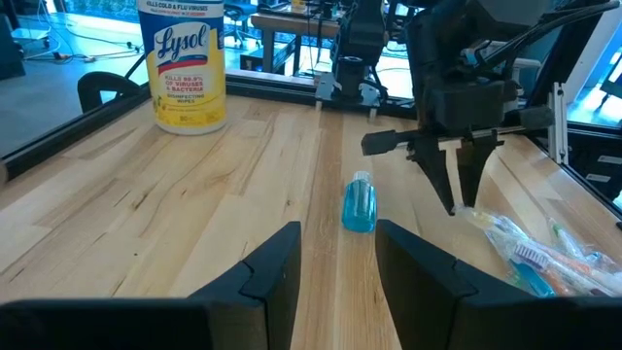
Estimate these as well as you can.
Which sideways move, left or right, lines the gripper up with the small blue bottle @ column 360, row 214?
[A] right
[B] left
[A]
right or left: the white cap @ column 362, row 175 position relative to gripper in the photo?
[A] left
[B] right
[B]
